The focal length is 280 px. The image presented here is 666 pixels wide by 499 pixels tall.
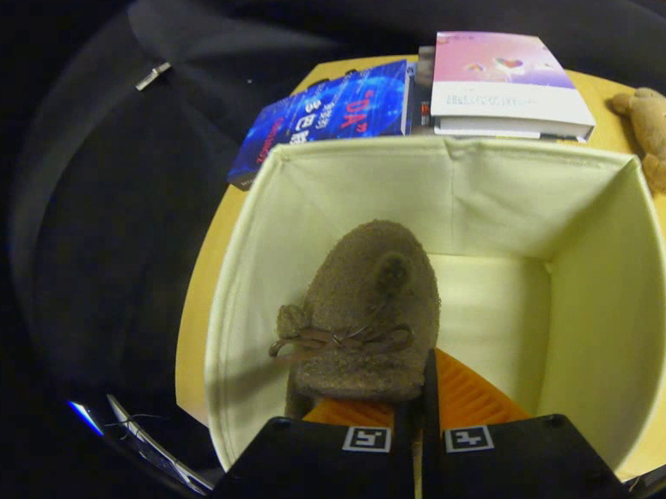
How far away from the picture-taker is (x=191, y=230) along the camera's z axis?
739 mm

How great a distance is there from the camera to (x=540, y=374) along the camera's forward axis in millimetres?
169

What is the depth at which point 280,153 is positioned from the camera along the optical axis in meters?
0.152

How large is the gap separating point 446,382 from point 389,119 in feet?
0.870

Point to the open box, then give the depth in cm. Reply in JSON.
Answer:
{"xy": [612, 298], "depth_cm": 9.2}

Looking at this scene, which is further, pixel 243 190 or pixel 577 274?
pixel 243 190

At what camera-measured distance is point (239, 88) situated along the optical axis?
25.39 inches

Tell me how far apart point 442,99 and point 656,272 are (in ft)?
0.795

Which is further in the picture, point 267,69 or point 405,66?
point 267,69

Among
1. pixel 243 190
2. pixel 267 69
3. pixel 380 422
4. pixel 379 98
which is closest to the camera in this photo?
pixel 380 422

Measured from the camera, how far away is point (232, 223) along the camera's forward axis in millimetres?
409

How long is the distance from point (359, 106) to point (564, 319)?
32.6 centimetres

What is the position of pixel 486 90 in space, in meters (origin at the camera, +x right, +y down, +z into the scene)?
(0.133, -0.178, 0.199)

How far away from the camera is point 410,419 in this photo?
3.08 inches

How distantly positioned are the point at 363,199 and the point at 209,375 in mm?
150

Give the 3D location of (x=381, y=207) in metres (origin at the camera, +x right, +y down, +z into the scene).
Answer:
(0.032, -0.033, 0.186)

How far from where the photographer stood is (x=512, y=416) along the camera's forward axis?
0.209 feet

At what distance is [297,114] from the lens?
35.1 cm
